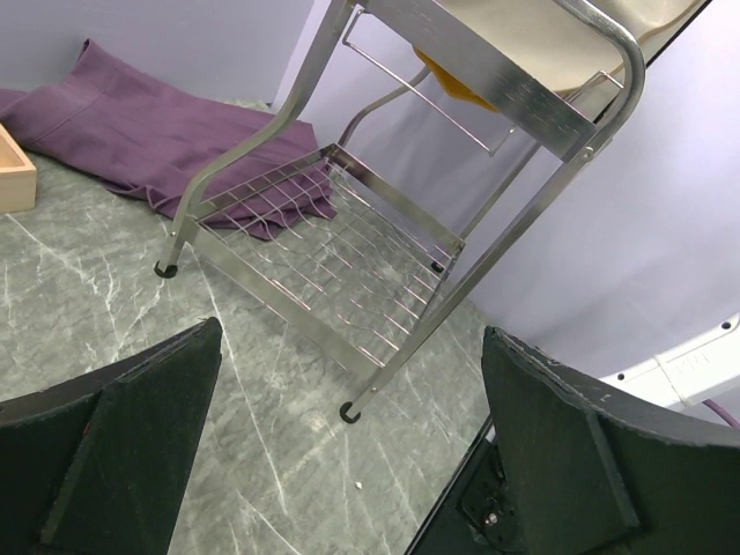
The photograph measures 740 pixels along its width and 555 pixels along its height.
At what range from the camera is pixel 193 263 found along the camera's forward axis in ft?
1.748

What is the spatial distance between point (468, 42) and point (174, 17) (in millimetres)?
541

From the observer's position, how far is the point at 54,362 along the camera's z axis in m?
0.382

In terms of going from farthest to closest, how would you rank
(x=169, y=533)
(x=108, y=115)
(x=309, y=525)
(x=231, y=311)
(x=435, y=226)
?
(x=435, y=226) → (x=108, y=115) → (x=231, y=311) → (x=309, y=525) → (x=169, y=533)

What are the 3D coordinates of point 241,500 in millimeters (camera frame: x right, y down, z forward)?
(-109, 188, 384)

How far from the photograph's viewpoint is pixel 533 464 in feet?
0.332

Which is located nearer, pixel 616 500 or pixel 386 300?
pixel 616 500

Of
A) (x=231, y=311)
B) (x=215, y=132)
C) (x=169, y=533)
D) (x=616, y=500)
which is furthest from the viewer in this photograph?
(x=215, y=132)

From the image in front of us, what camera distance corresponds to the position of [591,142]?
0.287 m

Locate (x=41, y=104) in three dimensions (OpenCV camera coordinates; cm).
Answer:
(-36.0, -19.4, 49.3)

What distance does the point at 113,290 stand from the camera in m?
0.455

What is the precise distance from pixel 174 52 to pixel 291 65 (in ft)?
0.826

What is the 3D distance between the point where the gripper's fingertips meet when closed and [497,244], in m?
0.221

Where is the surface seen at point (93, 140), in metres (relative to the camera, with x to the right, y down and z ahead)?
(-0.316, -0.161, 0.514)

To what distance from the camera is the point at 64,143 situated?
1.650ft

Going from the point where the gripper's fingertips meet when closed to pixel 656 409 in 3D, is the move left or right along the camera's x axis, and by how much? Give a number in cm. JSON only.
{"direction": "right", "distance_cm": 5.8}

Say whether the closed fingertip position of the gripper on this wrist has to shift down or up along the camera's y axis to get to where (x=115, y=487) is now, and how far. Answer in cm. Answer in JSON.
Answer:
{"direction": "down", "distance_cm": 2.3}

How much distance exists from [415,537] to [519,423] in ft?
1.307

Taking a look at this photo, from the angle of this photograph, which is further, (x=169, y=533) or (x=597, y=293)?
(x=597, y=293)

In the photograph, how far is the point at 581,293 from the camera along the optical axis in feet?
2.383

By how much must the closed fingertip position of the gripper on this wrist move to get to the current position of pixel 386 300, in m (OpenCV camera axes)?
(0.033, 0.011, 0.521)

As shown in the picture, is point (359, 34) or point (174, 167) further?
point (359, 34)

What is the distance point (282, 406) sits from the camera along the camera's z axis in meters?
0.465

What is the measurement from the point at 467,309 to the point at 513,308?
9.1 cm

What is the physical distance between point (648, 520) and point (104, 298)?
19.11 inches

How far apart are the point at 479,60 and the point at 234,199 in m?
0.363

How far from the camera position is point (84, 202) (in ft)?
1.673
